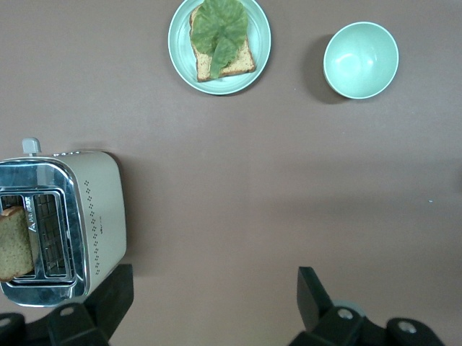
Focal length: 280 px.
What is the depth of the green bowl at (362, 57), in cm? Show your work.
Real span ≈ 13.4 cm
Opposite edges: (360, 21), (360, 98)
Span in pixels = 98 − 21 = 77 px
Depth = focal length × real span ÷ span in pixels = 280 × 13.4 ÷ 77 = 48.7 cm
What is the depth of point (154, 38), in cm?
56.0
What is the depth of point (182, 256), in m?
0.631
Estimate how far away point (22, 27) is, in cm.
56.3
